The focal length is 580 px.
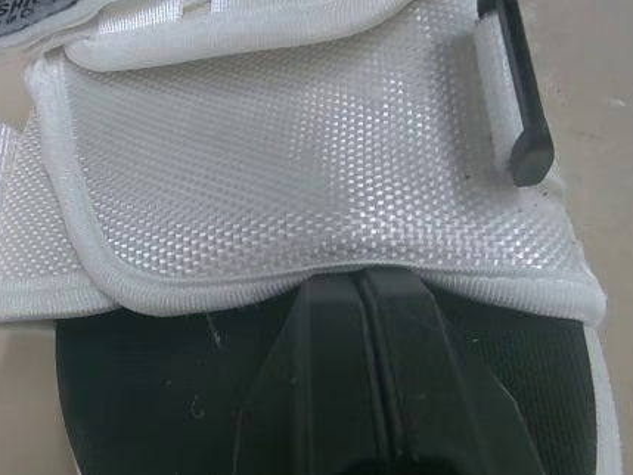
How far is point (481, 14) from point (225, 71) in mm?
51

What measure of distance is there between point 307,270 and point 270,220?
1.3 centimetres

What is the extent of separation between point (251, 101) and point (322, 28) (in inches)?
0.74

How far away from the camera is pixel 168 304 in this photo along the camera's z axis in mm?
96

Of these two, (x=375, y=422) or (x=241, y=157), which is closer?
(x=375, y=422)

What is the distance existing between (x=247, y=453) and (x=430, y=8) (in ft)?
0.28

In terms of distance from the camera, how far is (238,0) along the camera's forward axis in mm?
116

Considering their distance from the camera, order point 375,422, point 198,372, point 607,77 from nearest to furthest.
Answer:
point 375,422 → point 198,372 → point 607,77

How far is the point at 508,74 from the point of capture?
0.09m

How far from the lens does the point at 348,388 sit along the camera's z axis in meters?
0.06

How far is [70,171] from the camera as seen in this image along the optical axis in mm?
116

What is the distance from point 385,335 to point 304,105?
5.4 centimetres

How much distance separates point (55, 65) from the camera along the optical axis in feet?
0.43

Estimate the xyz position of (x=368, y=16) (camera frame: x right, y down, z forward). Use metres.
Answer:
(0.009, -0.040, 0.106)

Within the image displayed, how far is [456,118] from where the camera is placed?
0.10m

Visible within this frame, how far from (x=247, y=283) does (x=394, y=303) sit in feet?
0.09

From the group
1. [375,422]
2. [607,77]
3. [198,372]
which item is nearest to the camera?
[375,422]

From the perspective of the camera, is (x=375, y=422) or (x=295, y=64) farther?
(x=295, y=64)

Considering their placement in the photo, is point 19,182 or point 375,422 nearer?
point 375,422

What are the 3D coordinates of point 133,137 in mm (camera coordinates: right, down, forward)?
(-37, -20, 117)

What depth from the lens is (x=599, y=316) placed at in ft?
0.32

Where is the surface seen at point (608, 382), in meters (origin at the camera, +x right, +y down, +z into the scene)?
(0.046, 0.023, 0.091)

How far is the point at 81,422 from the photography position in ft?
0.33
